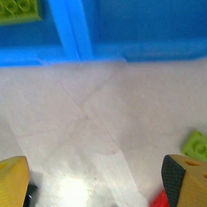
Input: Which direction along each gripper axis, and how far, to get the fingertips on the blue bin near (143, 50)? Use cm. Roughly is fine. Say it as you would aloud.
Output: Right four centimetres, up three centimetres and forward ten centimetres.
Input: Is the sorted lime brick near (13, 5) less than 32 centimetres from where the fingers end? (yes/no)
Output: Yes.
